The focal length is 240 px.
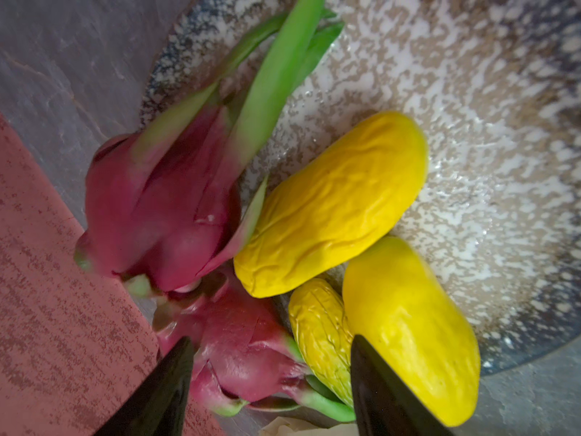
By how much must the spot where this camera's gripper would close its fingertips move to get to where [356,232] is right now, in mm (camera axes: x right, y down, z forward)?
(36, -43, 14)

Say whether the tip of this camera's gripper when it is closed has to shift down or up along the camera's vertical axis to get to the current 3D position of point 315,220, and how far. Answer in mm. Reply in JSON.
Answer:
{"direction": "up", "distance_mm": 48}

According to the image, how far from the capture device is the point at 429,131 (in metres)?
0.119

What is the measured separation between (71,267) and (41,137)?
0.173 meters

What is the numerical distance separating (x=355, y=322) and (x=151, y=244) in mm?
108

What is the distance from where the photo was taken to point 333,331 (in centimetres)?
15.8

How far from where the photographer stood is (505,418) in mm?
220

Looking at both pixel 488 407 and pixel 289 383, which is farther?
pixel 488 407

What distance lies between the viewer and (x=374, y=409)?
7.4cm

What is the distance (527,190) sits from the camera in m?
0.119

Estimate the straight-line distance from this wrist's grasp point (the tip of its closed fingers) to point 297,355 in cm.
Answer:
9.6

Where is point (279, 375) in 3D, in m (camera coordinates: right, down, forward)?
(-0.009, 0.105, 0.178)

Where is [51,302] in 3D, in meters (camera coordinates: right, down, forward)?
(-0.316, 0.104, 0.295)

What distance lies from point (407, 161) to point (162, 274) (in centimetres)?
12.0

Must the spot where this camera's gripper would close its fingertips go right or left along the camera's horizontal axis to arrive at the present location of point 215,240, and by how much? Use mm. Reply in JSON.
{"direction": "left", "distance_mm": 30}

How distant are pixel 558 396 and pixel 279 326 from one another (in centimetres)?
19.7

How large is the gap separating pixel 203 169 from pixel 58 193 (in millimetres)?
329

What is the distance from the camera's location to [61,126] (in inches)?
8.33

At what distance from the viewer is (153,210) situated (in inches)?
4.02

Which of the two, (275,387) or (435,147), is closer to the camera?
(435,147)

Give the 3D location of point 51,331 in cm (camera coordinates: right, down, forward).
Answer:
(-31.6, 14.0, 29.6)

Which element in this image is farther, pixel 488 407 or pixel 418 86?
pixel 488 407

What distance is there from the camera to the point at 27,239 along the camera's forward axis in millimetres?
273

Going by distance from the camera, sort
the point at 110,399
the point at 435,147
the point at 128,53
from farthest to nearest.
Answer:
the point at 110,399
the point at 128,53
the point at 435,147

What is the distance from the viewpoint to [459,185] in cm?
12.7

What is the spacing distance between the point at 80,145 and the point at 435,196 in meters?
0.294

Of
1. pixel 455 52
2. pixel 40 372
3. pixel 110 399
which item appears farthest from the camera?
pixel 110 399
